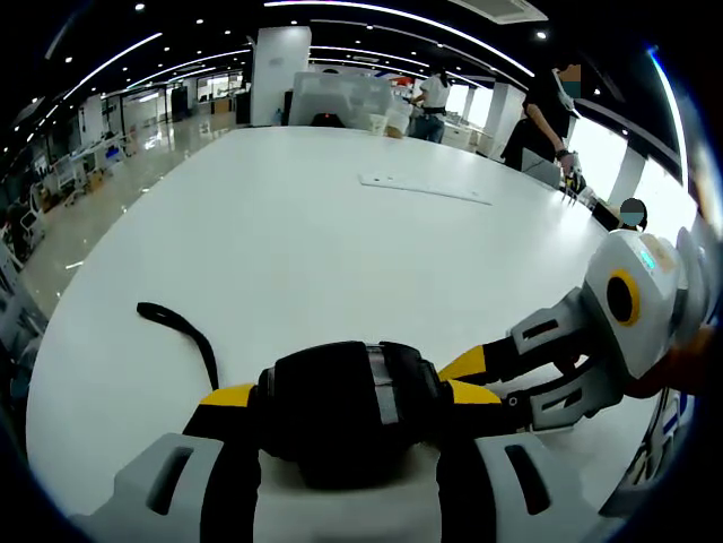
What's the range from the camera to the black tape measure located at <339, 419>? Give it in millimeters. 65 mm
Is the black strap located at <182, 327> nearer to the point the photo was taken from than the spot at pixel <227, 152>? yes
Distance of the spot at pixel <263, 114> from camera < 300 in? yes
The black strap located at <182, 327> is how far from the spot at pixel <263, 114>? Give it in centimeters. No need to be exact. 482 cm
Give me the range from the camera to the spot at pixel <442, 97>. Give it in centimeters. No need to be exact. 192 cm
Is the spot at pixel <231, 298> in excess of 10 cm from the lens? yes
